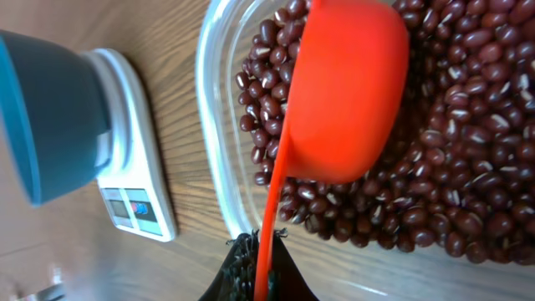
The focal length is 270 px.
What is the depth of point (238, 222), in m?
0.105
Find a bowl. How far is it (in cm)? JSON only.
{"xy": [422, 275], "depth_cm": 13.3}
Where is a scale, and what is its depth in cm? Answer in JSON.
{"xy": [130, 180], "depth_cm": 29.6}
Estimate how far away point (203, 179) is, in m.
0.243
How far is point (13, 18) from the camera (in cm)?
64.5
